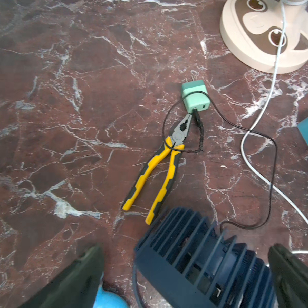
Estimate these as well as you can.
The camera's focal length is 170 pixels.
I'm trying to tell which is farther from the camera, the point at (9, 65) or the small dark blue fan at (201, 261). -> the point at (9, 65)
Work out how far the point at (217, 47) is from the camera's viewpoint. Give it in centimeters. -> 35.0 centimeters
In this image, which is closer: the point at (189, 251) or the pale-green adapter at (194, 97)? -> the point at (189, 251)
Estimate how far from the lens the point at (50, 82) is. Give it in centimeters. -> 34.7 centimeters
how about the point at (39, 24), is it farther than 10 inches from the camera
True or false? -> true
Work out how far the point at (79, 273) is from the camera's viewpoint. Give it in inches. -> 3.2 inches
